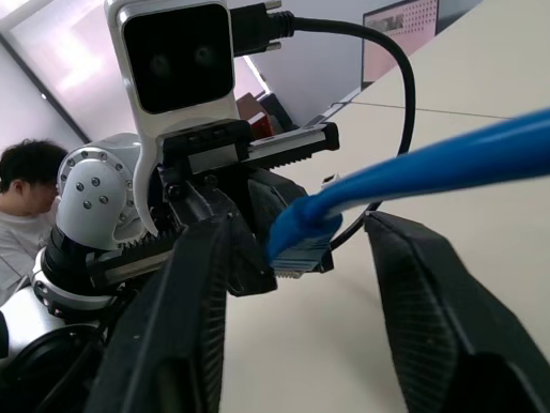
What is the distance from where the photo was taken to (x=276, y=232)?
9.8 centimetres

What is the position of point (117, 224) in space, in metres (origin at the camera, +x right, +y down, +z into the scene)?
(-0.101, 0.011, 0.267)

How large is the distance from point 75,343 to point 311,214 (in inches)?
10.97

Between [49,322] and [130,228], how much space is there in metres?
0.10

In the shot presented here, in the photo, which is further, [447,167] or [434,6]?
[434,6]

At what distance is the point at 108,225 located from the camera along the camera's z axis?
0.27 metres

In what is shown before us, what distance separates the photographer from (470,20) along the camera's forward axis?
2.295 ft

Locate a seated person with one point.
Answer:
[11,205]

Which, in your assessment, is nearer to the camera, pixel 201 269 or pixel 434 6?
pixel 201 269

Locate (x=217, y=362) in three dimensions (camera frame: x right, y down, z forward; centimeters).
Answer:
(-1.0, 2.6, 7.1)

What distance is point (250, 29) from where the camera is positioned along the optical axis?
0.585 feet

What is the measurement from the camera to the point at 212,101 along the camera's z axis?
170 mm

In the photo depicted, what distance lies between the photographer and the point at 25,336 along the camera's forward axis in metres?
0.30

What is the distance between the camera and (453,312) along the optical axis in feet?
0.21

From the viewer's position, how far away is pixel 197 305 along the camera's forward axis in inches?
2.47

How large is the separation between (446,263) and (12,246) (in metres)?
1.19

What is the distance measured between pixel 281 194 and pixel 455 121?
39.4 cm

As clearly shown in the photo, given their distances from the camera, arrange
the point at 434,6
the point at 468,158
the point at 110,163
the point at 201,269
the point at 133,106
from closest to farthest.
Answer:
the point at 468,158, the point at 201,269, the point at 133,106, the point at 110,163, the point at 434,6
